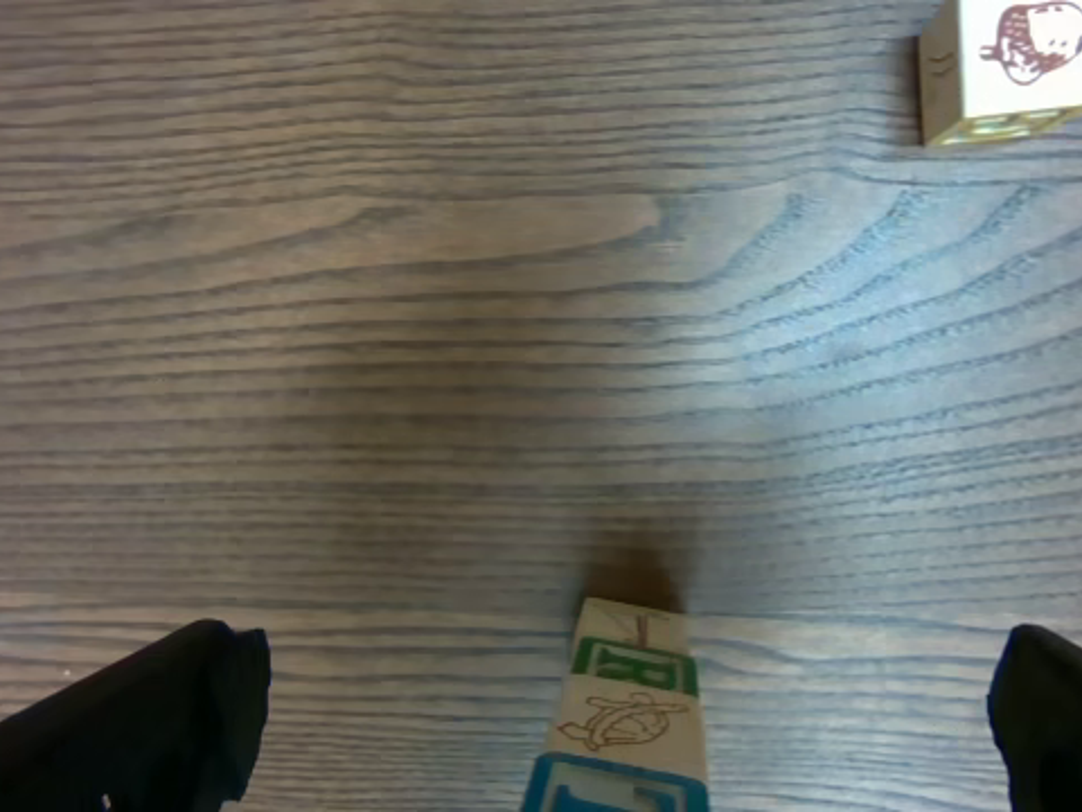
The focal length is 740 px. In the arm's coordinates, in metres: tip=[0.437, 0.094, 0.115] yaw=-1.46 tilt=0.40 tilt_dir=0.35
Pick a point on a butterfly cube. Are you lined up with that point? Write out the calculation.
Butterfly cube: at (1006, 53)
Going straight down, the gripper lands at: (635, 495)
Error right in the picture ~ 0.085 m
Error up in the picture ~ 0.111 m
Picture right, in the arm's axes = (cos(yaw), sin(yaw)) = (cos(-1.46), sin(-1.46)) = (0.111, -0.994)
Picture up, in the arm's axes = (-sin(yaw), cos(yaw)) = (0.994, 0.111)
Move = error right * picture right + error up * picture up = 0.085 * (0.111, -0.994) + 0.111 * (0.994, 0.111) = (0.120, -0.072) m
New position = tip + move = (0.437, 0.094) + (0.120, -0.072) = (0.557, 0.022) m
Length of the move = sqrt(0.120**2 + (-0.072)**2) = 0.140 m
Lined up (within 0.02 m)? 0.140 >= 0.02, so no
